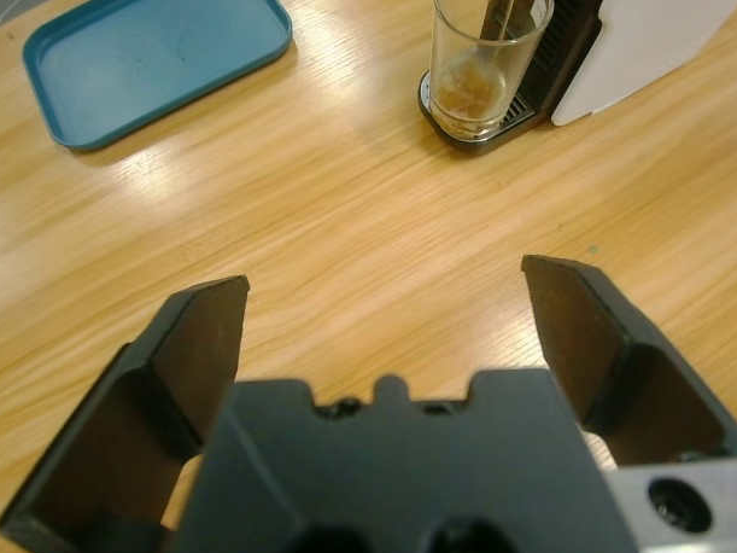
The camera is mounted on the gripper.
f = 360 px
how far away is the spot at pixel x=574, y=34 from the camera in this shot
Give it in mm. 237
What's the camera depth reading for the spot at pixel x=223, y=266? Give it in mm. 295
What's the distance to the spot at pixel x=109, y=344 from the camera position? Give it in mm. 278
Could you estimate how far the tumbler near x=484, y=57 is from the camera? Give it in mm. 228
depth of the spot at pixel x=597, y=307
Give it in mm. 79
